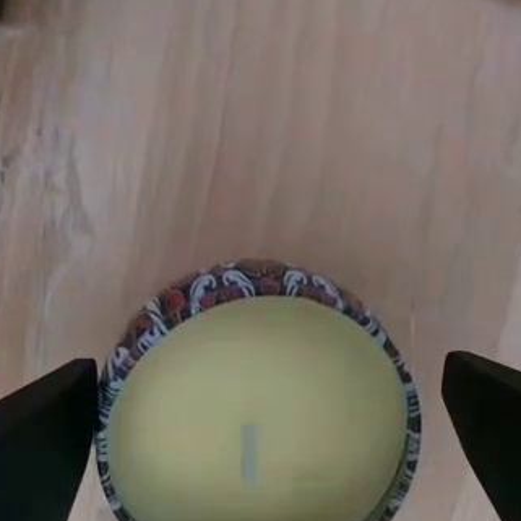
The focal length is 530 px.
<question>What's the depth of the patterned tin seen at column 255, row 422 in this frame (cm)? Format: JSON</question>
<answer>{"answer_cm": 10.3}</answer>
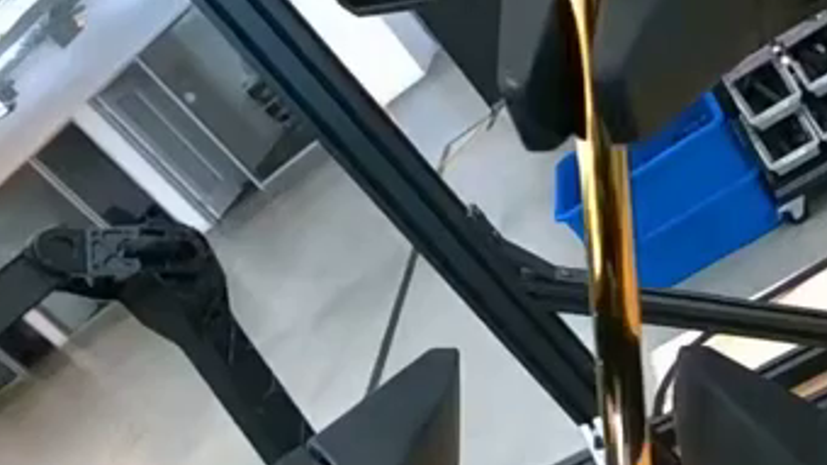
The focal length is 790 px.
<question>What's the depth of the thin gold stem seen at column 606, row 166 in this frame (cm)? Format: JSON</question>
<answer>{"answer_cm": 10.1}</answer>
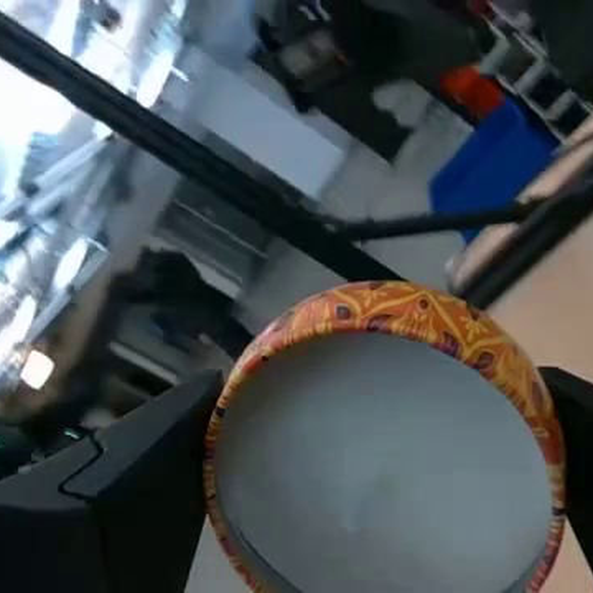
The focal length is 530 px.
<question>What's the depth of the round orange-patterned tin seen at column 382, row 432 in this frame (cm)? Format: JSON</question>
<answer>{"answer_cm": 8.8}</answer>
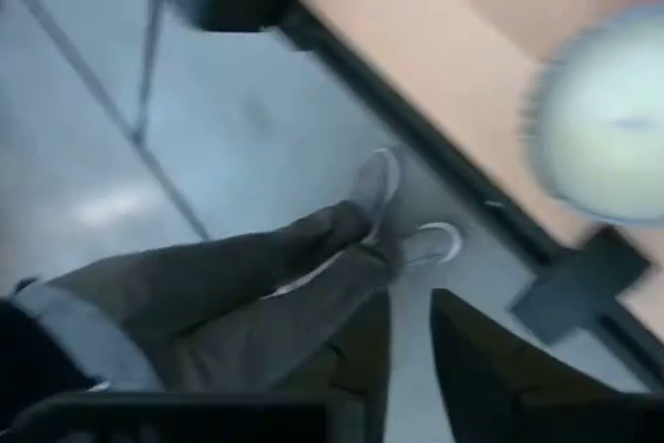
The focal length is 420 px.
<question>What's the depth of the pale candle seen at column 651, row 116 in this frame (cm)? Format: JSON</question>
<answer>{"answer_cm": 11.2}</answer>
